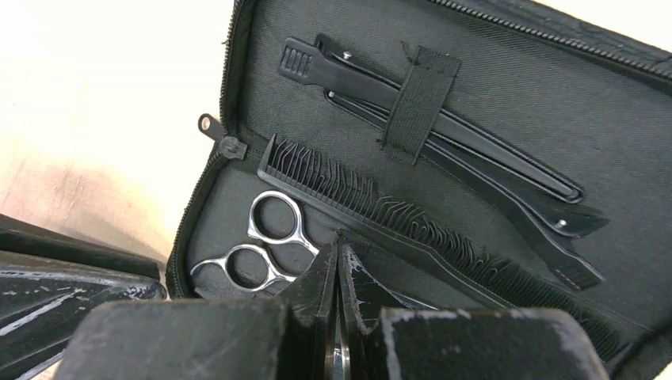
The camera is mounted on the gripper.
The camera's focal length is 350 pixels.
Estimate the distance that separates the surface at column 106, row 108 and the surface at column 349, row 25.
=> 151 mm
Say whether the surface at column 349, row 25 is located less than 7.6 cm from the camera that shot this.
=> No
